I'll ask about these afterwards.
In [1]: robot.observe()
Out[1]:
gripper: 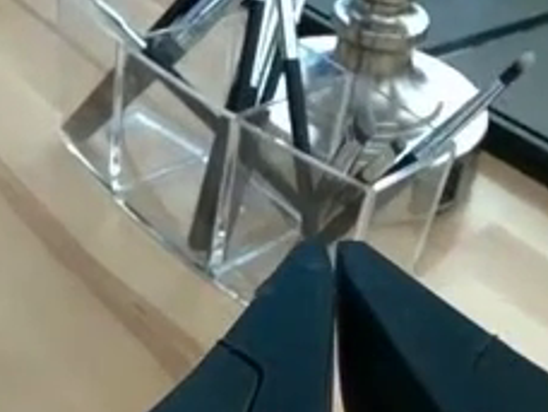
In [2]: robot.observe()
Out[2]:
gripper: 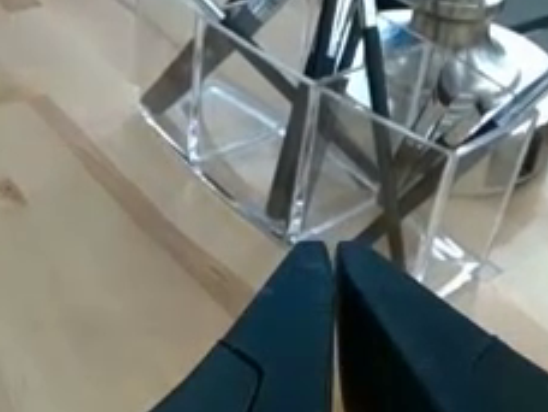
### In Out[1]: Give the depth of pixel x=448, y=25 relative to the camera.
108.5 inches

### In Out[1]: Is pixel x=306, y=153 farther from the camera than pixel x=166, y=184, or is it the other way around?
pixel x=166, y=184

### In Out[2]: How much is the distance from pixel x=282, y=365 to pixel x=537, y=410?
0.9 inches

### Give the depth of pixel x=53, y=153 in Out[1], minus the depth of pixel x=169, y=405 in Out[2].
12.5 inches

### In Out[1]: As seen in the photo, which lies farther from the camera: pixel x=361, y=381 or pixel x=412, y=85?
pixel x=412, y=85

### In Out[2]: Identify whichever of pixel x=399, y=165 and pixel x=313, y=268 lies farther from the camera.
pixel x=399, y=165

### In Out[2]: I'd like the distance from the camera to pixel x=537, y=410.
2.5 inches

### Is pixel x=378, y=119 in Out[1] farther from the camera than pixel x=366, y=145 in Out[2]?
yes

